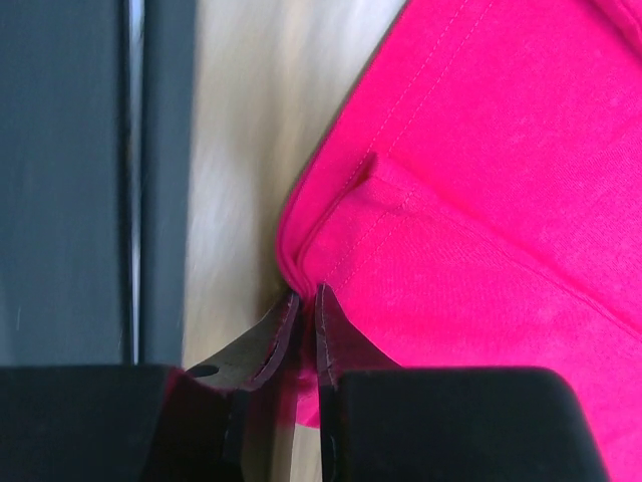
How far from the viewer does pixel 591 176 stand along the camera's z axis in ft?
0.477

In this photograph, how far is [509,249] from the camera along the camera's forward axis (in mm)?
152

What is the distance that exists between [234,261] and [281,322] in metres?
0.049

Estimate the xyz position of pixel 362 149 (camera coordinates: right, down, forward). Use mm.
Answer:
(13, -32, 134)

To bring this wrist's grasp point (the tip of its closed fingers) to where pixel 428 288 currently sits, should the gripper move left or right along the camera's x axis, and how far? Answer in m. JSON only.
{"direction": "right", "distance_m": 0.046}

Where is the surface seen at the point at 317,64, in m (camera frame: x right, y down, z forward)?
(-0.002, -0.056, 0.123)

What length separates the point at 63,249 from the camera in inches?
5.47

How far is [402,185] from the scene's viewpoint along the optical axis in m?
0.136

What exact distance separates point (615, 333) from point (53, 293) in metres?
0.230

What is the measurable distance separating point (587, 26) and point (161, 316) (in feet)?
0.589

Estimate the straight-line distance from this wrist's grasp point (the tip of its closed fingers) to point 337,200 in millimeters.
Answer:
37

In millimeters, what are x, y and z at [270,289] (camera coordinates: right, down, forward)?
(-20, 17, 152)

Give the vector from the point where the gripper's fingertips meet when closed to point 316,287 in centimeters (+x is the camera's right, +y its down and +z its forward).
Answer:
(0.3, -0.4, -0.7)

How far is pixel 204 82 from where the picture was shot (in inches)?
4.82

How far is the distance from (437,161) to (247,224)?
7.1 centimetres

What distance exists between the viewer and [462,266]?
0.500 ft

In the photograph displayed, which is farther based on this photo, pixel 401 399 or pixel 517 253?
pixel 517 253

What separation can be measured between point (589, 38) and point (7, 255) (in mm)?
211

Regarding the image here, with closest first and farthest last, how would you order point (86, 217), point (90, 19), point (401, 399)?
1. point (401, 399)
2. point (90, 19)
3. point (86, 217)

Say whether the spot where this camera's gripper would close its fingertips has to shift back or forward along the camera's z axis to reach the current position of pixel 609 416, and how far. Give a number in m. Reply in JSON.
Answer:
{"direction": "forward", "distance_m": 0.040}

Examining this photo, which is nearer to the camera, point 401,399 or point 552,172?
point 401,399

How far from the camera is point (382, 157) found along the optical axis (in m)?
0.134

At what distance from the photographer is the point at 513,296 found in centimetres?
15.9

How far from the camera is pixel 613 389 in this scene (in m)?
0.183

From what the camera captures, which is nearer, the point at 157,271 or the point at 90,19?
the point at 90,19

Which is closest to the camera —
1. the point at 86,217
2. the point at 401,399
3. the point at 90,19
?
the point at 401,399

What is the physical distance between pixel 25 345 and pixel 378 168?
0.493ft
